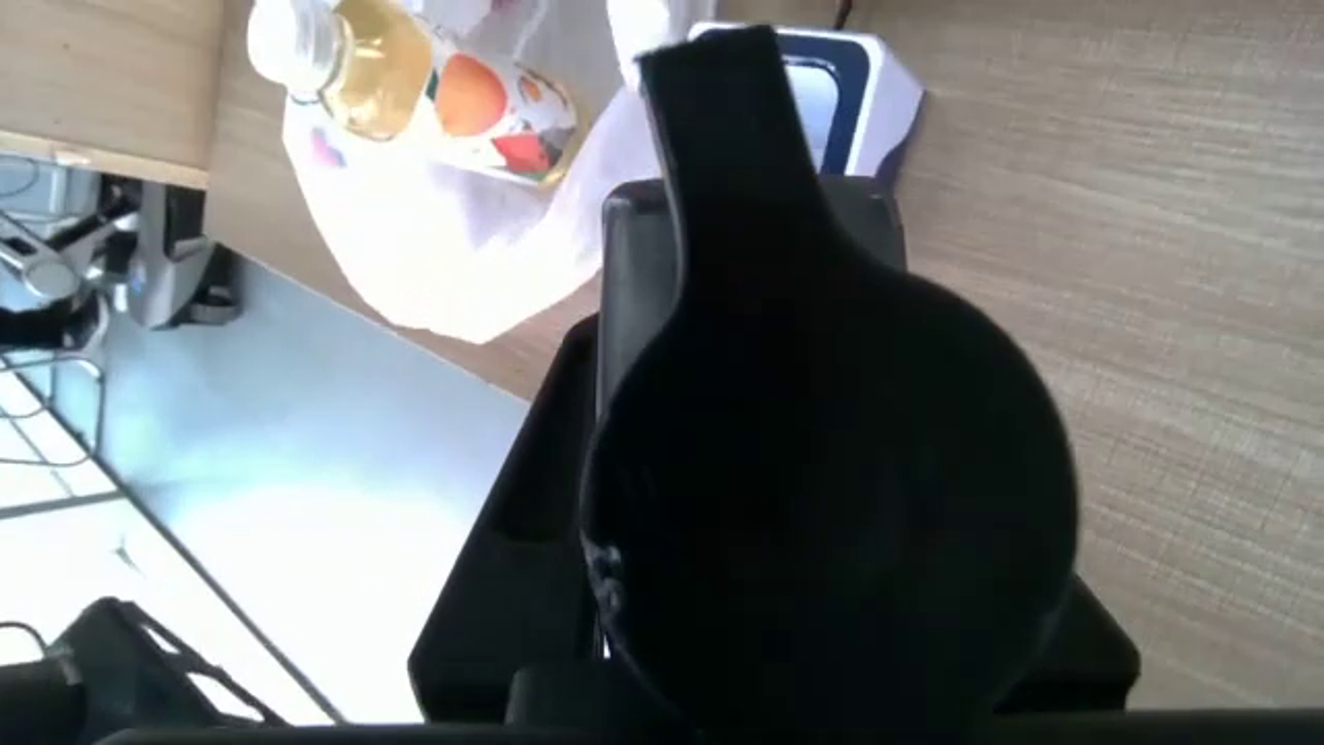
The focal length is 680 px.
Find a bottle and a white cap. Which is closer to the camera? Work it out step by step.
Bottle: at (402, 85), depth ≈ 30.9 cm
White cap: at (296, 34), depth ≈ 28.1 cm
Comparison: 28.1 < 30.9
Answer: white cap
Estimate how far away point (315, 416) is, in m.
1.784
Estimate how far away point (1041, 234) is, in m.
0.276
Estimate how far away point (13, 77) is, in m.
0.546
